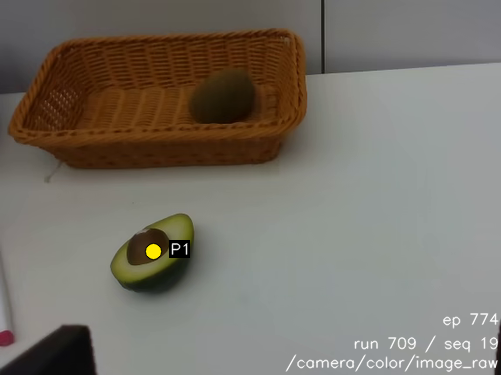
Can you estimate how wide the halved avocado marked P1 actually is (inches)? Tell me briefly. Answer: Around 2.1 in across.
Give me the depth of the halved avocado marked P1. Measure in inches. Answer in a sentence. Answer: It's about 17.2 in away.
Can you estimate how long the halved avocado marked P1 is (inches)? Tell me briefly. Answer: Somewhere around 3.1 in.
